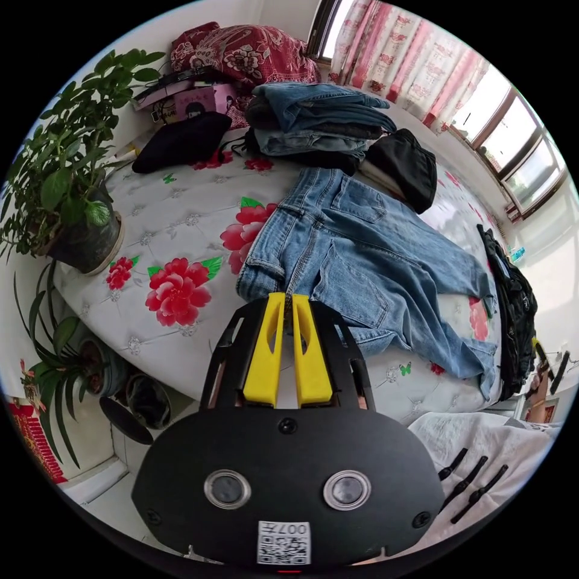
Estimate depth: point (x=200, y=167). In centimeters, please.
37.0 cm
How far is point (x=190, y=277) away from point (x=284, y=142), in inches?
15.8 in
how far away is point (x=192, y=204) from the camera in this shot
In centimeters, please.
33.0 cm
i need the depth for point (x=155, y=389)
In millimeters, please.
652 mm
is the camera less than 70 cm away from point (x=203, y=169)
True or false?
True
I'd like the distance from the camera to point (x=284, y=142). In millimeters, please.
332 mm
